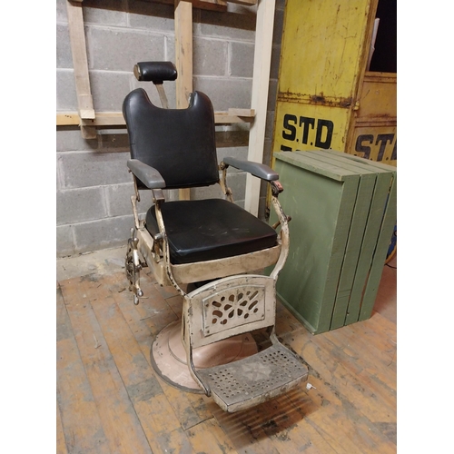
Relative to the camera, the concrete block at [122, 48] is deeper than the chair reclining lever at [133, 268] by 0.55 meters.
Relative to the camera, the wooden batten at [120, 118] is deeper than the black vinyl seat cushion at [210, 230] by 0.66 meters.
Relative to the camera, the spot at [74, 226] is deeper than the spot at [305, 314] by 0.46 meters.
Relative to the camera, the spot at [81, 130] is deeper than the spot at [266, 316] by 0.61 meters.
